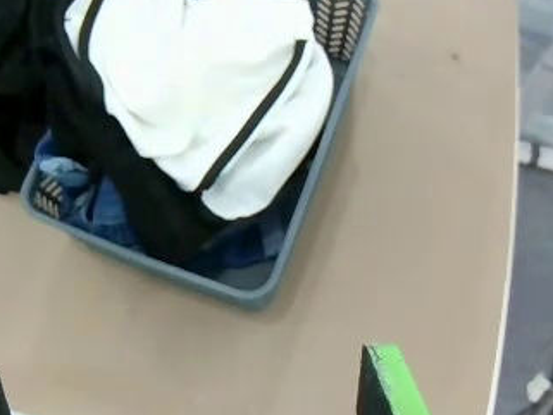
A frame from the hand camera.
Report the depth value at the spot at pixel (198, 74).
0.496 meters.
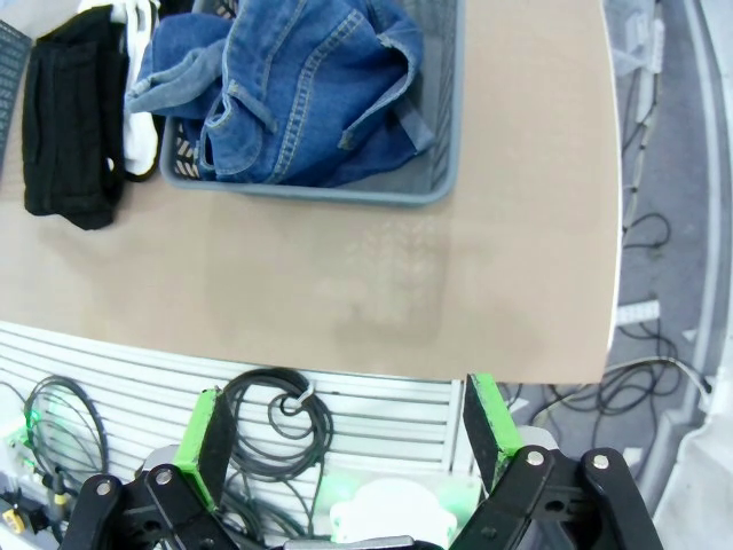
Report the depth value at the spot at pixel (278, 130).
0.293 meters.
